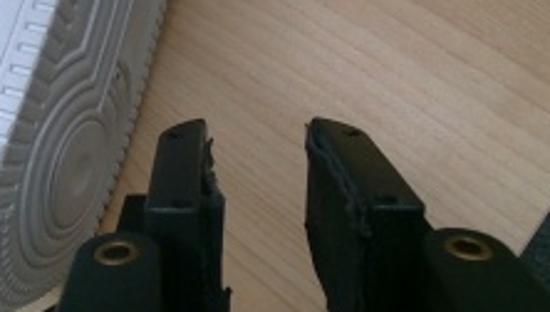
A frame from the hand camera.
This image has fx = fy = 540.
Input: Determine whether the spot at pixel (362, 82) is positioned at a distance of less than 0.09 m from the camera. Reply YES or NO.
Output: NO
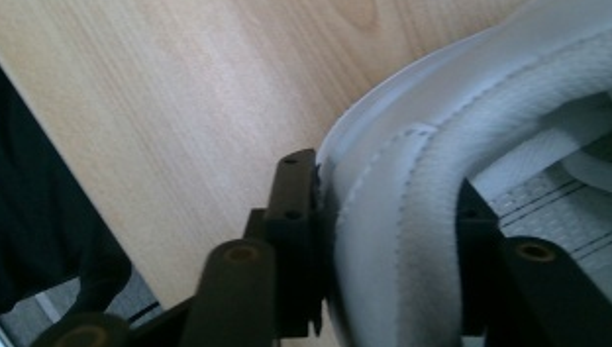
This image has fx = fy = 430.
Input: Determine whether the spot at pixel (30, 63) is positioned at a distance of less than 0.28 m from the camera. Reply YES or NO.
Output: YES
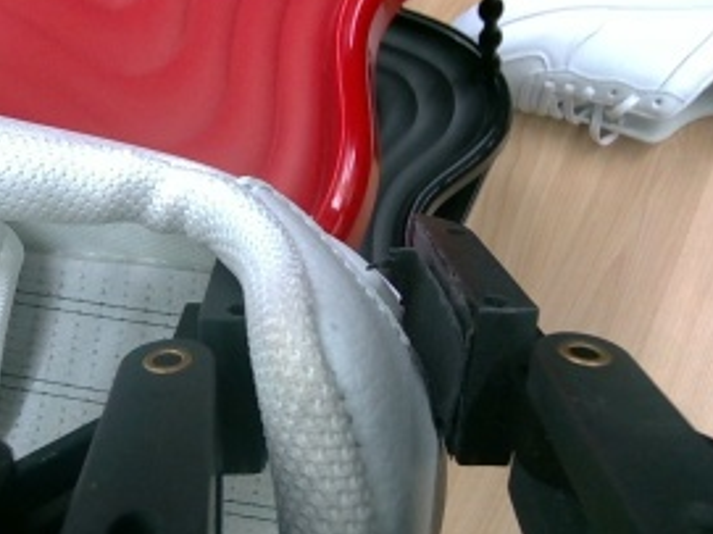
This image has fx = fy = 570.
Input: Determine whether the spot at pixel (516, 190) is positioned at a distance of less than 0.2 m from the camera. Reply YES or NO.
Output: NO
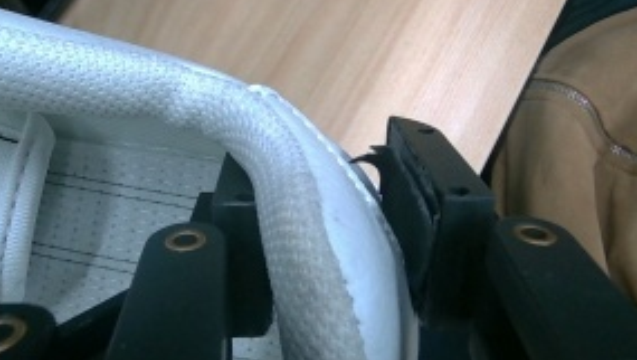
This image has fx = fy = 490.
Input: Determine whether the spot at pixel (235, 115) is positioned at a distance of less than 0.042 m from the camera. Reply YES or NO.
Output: NO
